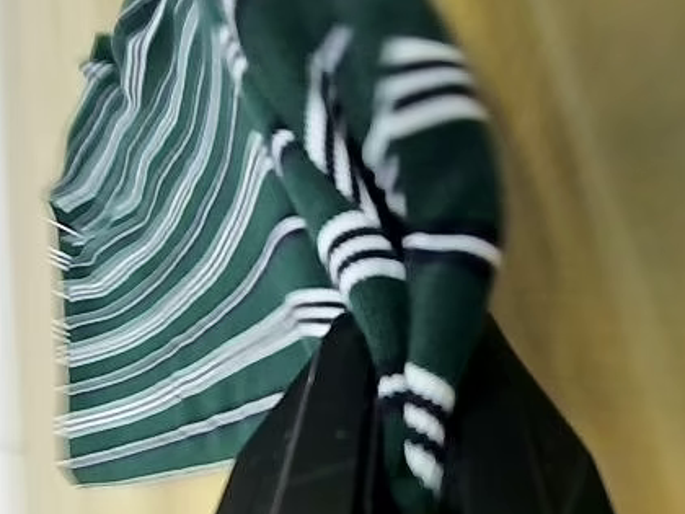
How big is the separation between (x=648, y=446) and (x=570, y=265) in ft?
0.115

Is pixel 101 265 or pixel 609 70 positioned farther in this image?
pixel 101 265

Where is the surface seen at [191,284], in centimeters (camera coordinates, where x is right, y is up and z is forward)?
(-6.6, -1.2, 22.7)

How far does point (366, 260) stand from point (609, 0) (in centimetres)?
7.0

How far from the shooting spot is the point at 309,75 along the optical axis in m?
0.080

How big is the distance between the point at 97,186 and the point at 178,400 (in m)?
0.165

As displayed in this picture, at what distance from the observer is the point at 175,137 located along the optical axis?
241 mm

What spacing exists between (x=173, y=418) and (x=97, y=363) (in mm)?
105

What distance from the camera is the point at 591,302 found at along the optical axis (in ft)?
0.295

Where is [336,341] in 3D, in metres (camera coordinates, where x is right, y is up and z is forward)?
(-0.001, -0.012, 0.067)

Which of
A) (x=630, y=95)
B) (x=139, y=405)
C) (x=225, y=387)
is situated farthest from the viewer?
(x=139, y=405)

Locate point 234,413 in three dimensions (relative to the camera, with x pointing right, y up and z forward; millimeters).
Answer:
(-42, -61, 199)

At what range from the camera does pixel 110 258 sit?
1.017ft

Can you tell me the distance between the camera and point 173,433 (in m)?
0.249

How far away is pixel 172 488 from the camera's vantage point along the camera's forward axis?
25.4 centimetres

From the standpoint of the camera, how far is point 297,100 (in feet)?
0.281

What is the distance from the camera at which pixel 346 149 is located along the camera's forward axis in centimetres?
7.5

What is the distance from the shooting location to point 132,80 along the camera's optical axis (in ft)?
0.941

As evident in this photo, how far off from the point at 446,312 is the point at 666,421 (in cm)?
5.0

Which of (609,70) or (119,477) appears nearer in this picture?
(609,70)

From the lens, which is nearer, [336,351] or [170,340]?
[336,351]

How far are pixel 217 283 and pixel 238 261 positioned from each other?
1.8cm

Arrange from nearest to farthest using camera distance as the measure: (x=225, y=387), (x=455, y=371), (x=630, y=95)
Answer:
(x=455, y=371), (x=630, y=95), (x=225, y=387)
